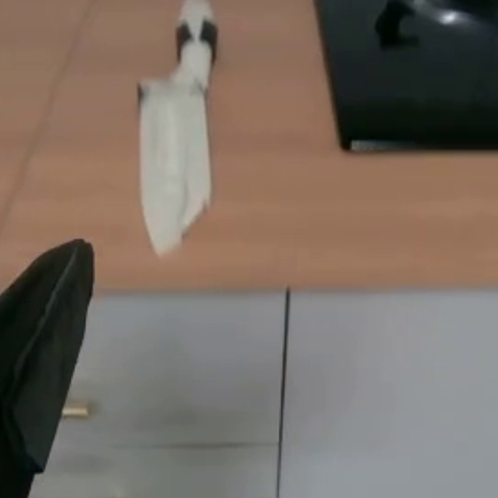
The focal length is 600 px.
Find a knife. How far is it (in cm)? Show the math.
Position in the image: (172, 99)
Endpoints: (141, 124), (207, 126)
Size in pixels = √((207 − 141)² + (126 − 124)²) = 66 px
Real size ≈ 4.1 cm
Depth = focal length × real size ÷ size in pixels = 600 × 4.1 ÷ 66 = 37.3 cm
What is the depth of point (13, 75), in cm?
42.3
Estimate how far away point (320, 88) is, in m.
0.430
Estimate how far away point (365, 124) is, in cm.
39.8
